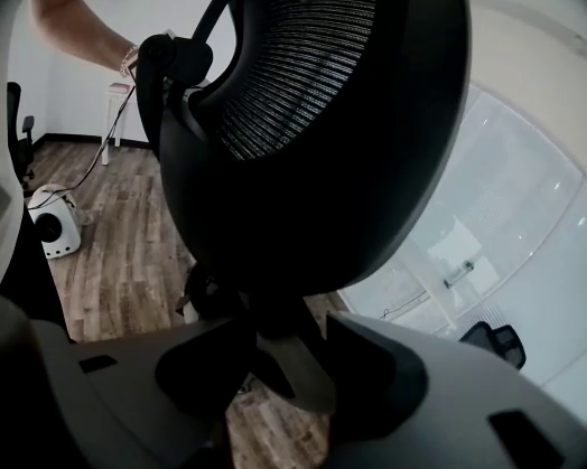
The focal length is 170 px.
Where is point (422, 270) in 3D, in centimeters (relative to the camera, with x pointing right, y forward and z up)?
(96.3, 106.1, -27.3)

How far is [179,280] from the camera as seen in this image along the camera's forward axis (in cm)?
102.1

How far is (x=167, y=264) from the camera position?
104.1 cm

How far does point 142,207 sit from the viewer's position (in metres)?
1.20

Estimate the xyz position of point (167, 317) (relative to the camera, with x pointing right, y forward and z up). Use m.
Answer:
(-0.749, 0.821, -0.493)

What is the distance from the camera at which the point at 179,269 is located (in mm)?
1075

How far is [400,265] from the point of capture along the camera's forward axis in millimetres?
1185

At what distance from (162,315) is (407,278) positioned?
1.67 meters

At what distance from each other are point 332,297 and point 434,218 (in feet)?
3.98

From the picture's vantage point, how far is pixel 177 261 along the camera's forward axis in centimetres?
110.4

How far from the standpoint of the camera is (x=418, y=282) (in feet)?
3.44

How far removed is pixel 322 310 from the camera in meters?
1.49

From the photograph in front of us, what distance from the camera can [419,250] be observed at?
120.0cm

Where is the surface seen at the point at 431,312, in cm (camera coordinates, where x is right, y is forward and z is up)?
(100.4, 96.0, -58.2)

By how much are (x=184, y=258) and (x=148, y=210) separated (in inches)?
22.88
